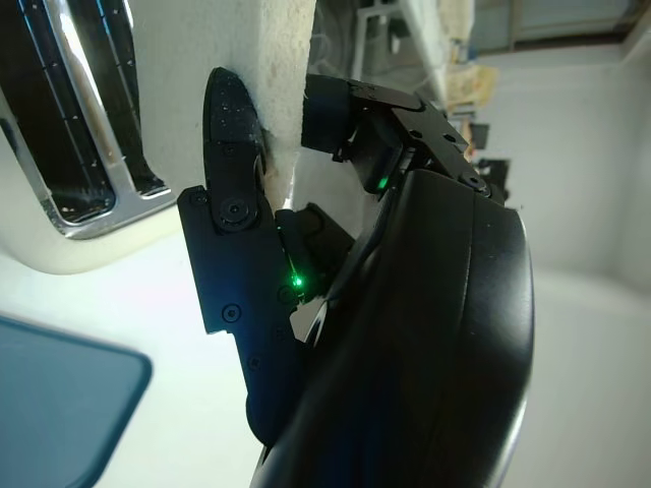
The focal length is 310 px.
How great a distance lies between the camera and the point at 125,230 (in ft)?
0.61

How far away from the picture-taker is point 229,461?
566 millimetres

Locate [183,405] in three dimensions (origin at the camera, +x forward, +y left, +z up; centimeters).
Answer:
(44.9, 19.3, -24.6)

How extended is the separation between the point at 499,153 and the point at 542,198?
824 millimetres

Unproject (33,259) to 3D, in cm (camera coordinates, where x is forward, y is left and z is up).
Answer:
(15.2, 14.2, -1.1)

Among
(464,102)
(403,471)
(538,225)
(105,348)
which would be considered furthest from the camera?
(538,225)

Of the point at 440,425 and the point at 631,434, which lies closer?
the point at 440,425

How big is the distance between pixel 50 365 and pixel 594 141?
199.74 inches

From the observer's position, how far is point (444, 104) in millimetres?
2080

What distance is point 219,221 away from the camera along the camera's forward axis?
7.5 centimetres

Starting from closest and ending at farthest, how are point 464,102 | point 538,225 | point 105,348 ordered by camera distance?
1. point 105,348
2. point 464,102
3. point 538,225

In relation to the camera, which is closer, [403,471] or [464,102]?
[403,471]

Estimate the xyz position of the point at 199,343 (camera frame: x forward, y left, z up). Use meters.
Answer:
(0.460, 0.173, -0.157)

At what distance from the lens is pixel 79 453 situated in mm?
327

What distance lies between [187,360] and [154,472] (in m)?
0.15

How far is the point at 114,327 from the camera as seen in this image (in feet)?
1.13

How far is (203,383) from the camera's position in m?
0.48

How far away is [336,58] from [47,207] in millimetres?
2754

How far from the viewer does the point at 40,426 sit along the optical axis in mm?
290

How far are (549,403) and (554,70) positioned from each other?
13.407 feet

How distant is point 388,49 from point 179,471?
3480 millimetres

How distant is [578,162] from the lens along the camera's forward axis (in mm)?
3632

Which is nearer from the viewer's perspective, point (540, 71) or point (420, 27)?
point (420, 27)
